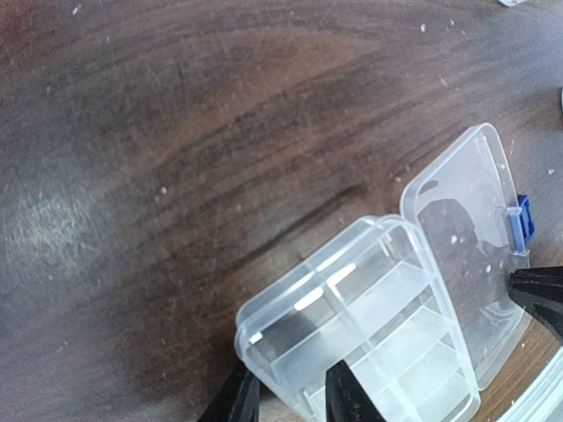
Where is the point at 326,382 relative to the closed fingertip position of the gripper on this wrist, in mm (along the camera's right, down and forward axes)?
(10, -3, -12)

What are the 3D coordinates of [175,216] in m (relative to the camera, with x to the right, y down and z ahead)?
(-0.033, -0.001, 0.082)

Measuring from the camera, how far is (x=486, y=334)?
0.13 metres

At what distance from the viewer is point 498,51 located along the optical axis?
0.11 m

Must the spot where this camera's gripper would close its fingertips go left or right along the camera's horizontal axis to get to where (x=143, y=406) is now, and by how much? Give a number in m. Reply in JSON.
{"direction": "left", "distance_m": 0.055}

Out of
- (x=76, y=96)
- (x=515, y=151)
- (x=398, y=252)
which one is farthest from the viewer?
(x=515, y=151)

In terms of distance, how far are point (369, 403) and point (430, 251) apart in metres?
0.06

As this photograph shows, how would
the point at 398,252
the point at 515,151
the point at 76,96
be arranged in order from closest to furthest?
the point at 76,96, the point at 398,252, the point at 515,151

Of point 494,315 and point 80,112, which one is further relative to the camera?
point 494,315

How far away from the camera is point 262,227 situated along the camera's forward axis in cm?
9.0

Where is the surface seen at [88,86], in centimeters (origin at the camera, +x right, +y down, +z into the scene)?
(-6.1, -4.0, 6.9)

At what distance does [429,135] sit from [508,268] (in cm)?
9.0

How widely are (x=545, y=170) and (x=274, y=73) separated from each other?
168 millimetres

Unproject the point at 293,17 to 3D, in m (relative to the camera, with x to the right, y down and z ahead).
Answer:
(0.001, -0.068, 0.083)

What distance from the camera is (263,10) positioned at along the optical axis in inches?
3.16

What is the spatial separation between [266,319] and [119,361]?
0.05 meters

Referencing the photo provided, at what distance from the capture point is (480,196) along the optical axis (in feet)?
0.38

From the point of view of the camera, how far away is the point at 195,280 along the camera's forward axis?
3.39 inches

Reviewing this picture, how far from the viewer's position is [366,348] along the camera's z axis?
0.325 feet

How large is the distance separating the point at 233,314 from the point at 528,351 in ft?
0.70

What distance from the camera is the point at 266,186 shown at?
0.09 metres

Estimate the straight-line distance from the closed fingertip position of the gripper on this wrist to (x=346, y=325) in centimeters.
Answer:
2.5

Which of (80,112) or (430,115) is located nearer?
(80,112)

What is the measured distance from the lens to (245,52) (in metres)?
0.08

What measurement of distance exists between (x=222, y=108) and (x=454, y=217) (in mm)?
98

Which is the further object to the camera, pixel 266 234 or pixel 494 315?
pixel 494 315

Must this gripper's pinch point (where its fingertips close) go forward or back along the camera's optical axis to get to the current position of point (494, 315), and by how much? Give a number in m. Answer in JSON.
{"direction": "forward", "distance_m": 0.037}
